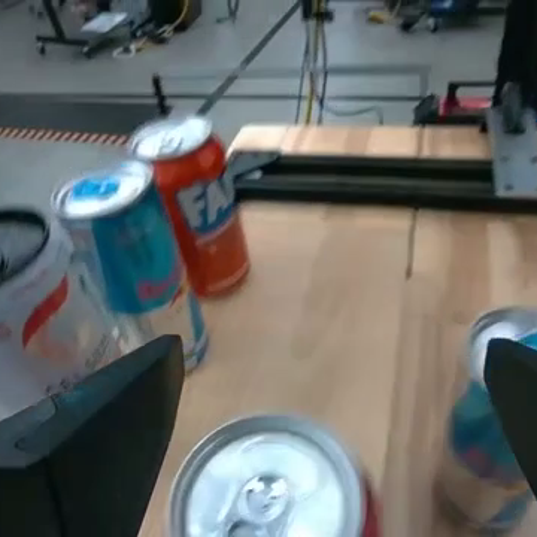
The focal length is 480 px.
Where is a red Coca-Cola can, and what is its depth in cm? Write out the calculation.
Location: (273, 482)
Endpoints: (178, 475), (364, 475)
Apparent size = 364 - 178 = 186 px
Physical size ≈ 5.4 cm
Depth = focal length × physical size / apparent size = 480 × 5.4 / 186 = 13.9 cm
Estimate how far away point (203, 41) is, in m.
3.671
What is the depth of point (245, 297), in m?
0.366
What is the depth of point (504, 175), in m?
0.486
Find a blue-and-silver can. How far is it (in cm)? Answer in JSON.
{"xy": [485, 494], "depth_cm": 23.8}
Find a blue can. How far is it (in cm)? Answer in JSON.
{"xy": [106, 203], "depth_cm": 23.6}
